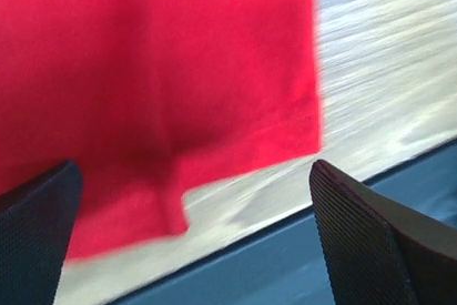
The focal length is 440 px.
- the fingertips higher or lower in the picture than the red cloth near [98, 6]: Lower.
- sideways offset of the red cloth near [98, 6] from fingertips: Left 27 millimeters.
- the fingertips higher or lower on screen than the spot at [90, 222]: Higher.
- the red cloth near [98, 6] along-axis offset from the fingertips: 28 millimeters.
